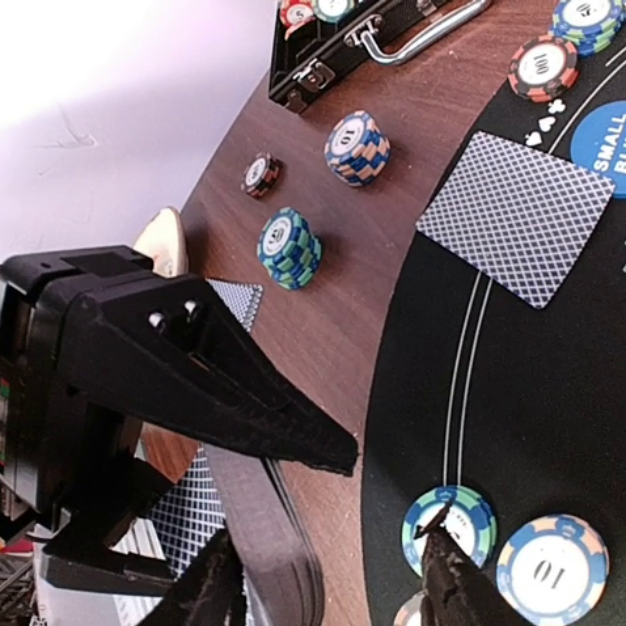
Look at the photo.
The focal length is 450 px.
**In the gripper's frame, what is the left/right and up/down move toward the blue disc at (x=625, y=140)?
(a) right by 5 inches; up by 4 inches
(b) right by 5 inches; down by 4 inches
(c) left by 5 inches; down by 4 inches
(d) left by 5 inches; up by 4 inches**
a

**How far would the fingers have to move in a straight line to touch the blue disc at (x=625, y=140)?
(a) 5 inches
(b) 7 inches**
b

